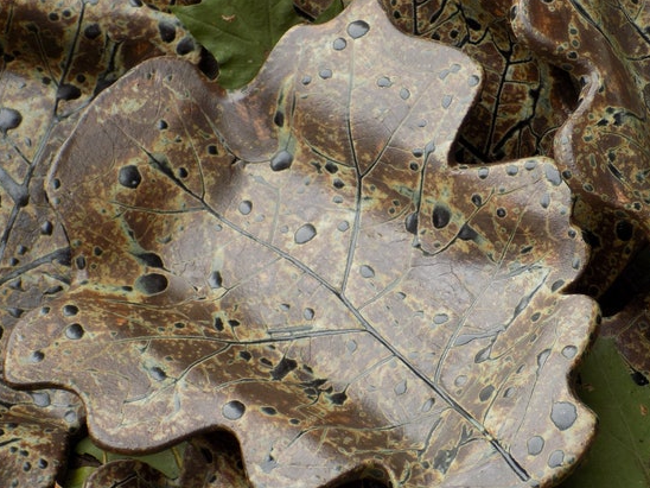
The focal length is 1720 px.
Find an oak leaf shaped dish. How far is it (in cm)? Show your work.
Position in the image: (318, 277)
Opposite edges: (52, 172), (593, 419)
Size in pixels = √((593 - 52)² + (419 - 172)²) = 595 px
Actual size ≈ 18.8 cm
Depth = focal length × actual size / size in pixels = 1720 × 18.8 / 595 = 54.3 cm
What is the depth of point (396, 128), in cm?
55.4
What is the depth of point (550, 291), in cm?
51.5
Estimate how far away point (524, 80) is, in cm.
57.9
